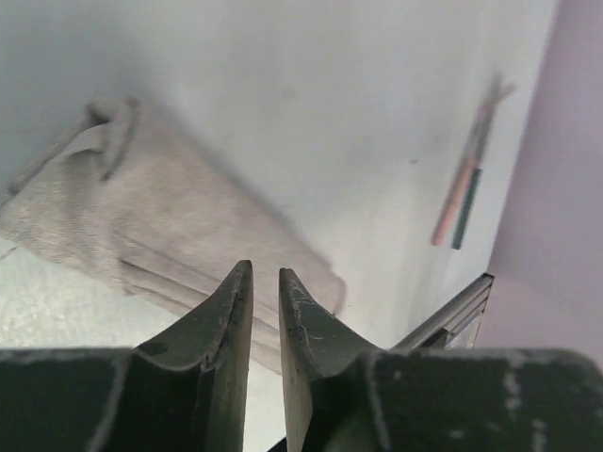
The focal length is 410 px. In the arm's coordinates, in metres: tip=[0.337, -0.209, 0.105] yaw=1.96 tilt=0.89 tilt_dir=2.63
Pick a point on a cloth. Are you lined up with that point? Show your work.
Cloth: pixel (122, 207)
Going straight down, the gripper lands at: (146, 218)
Offset right in the image ≈ -0.013 m
Offset up in the image ≈ 0.010 m
Image right, in the arm's axes = (cos(yaw), sin(yaw)) = (cos(1.96), sin(1.96)) = (-0.379, 0.925)
Image up, in the arm's axes = (-sin(yaw), cos(yaw)) = (-0.925, -0.379)
Move = offset right × image right + offset up × image up = -0.013 × (-0.379, 0.925) + 0.010 × (-0.925, -0.379) = (-0.004, -0.016) m
Goal = tip + move = (0.337, -0.209) + (-0.004, -0.016) = (0.333, -0.225) m
Distance to move = √((-0.004)² + (-0.016)²) = 0.016 m
Lined up (within 0.02 m)? 0.016 < 0.02, so yes
